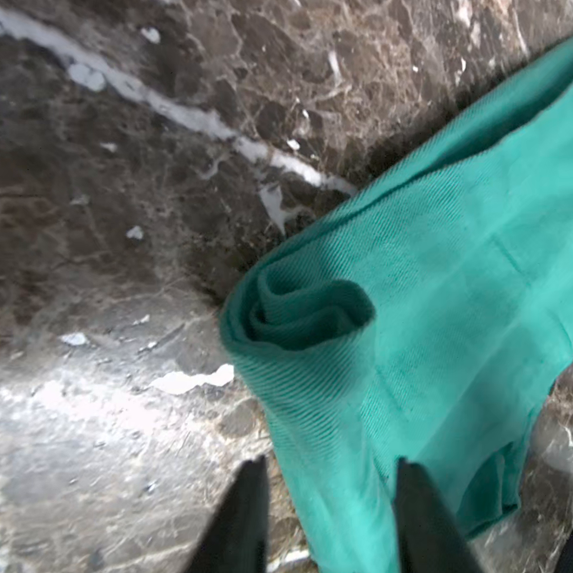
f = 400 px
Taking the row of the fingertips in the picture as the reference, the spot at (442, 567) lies below it.
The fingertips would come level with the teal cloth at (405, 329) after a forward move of 9.2 cm.
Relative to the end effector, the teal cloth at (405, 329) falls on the right.
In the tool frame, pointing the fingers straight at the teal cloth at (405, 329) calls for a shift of 2.9 cm right and 2.5 cm down.
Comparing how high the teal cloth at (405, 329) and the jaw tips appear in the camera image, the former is higher.
